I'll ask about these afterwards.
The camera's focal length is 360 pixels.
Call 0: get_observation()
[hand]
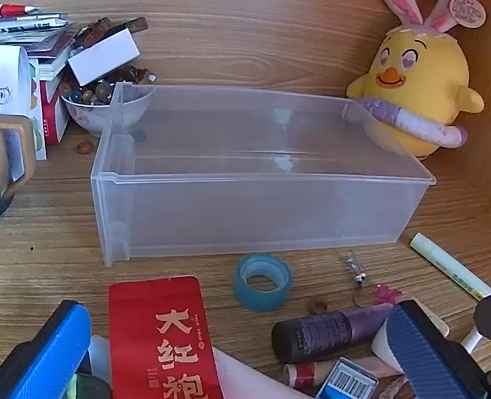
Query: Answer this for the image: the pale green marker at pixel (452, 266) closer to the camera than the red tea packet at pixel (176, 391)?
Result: No.
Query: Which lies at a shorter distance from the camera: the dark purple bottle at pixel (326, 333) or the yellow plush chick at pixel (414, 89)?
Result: Out of the dark purple bottle at pixel (326, 333) and the yellow plush chick at pixel (414, 89), closest to the camera is the dark purple bottle.
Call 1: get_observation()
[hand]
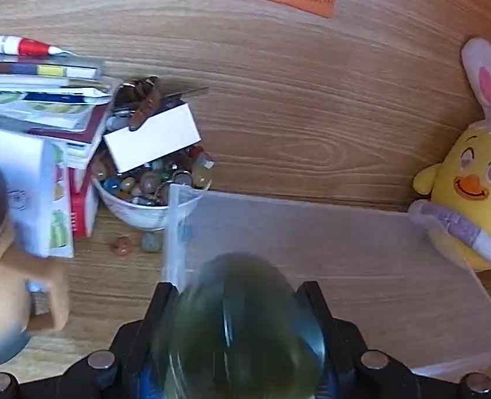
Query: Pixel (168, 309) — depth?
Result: Relative to the camera, pixel (168, 309) sits at a depth of 97 mm.
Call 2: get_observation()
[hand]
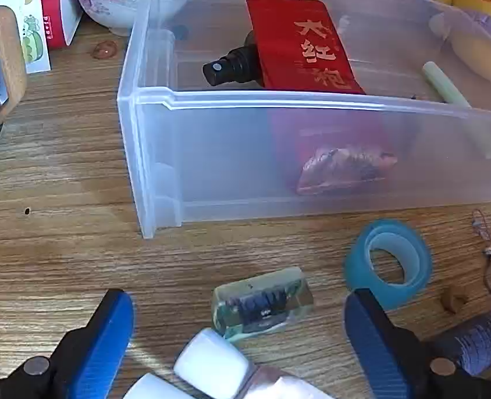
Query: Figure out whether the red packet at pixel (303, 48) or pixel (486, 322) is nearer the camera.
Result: Looking at pixel (486, 322) and the red packet at pixel (303, 48), the camera sits closer to pixel (486, 322).
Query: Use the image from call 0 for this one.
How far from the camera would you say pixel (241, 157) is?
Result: The estimated depth of pixel (241, 157) from the camera is 378 mm.
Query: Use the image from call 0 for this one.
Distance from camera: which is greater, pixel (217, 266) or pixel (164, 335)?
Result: Of pixel (217, 266) and pixel (164, 335), the camera is farther from pixel (217, 266).
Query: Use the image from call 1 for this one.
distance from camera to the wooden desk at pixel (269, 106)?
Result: Seen from the camera, the wooden desk at pixel (269, 106) lies at a depth of 356 mm.
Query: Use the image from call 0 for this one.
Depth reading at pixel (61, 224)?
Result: Pixel (61, 224) has a depth from the camera of 263 mm.
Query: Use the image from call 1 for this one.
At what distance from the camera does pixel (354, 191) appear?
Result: From where the picture was taken, pixel (354, 191) is about 446 mm away.
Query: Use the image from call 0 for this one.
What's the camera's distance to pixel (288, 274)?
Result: The camera's distance to pixel (288, 274) comes out to 238 mm.
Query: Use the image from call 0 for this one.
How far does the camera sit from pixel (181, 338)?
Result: The depth at pixel (181, 338) is 176 mm.
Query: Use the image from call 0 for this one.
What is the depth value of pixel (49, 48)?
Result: The depth of pixel (49, 48) is 277 mm.
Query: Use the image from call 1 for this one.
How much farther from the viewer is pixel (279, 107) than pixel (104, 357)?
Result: Pixel (279, 107) is farther from the camera than pixel (104, 357) by 284 mm.
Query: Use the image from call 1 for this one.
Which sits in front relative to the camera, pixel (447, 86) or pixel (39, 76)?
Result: Looking at pixel (447, 86) and pixel (39, 76), the camera sits closer to pixel (39, 76).
